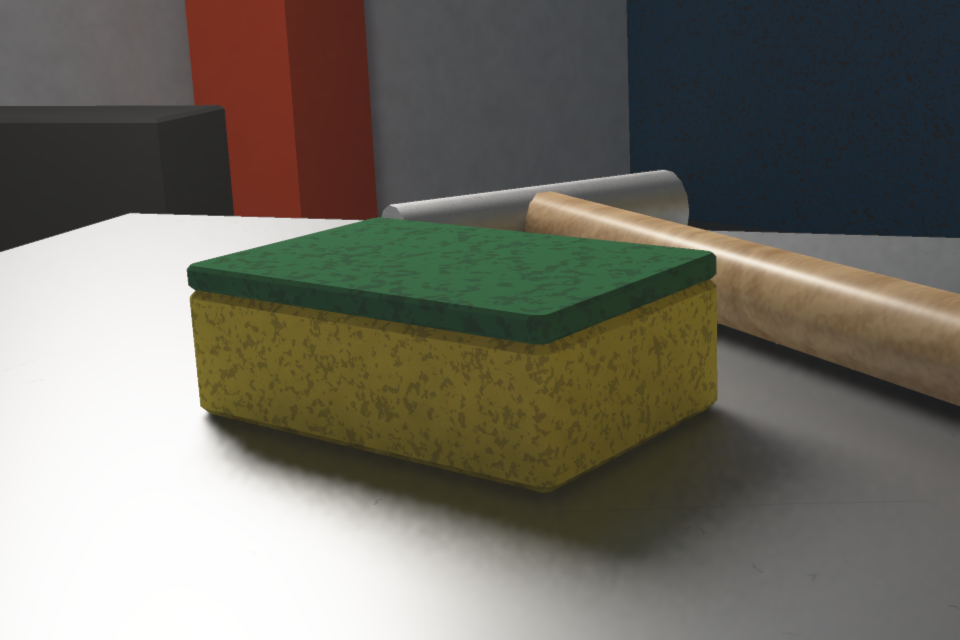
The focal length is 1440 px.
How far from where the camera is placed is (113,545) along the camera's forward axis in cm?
27.7

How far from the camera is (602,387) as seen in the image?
0.30m

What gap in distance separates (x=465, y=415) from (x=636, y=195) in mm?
230

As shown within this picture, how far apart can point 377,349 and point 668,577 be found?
90 mm

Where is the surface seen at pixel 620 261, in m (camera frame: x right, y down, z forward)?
(0.032, -0.013, 0.328)

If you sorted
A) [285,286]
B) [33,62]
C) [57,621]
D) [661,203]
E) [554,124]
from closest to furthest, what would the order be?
[57,621]
[285,286]
[661,203]
[33,62]
[554,124]

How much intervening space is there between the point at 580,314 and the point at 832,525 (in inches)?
2.52

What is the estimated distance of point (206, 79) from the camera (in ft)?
10.19

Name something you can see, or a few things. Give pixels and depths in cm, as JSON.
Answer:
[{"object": "sponge", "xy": [460, 344], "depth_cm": 29.6}]

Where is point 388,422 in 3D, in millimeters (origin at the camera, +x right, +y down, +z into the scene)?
(-20, 22, 314)

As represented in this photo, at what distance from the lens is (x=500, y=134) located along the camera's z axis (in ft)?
12.80

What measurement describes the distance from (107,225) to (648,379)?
37.3 centimetres

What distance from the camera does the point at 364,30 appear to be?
130.80 inches

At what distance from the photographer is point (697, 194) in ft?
13.64

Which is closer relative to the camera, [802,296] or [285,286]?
[285,286]

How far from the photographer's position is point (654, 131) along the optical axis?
4220mm

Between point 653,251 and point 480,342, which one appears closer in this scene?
point 480,342

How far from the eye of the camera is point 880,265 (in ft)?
1.57
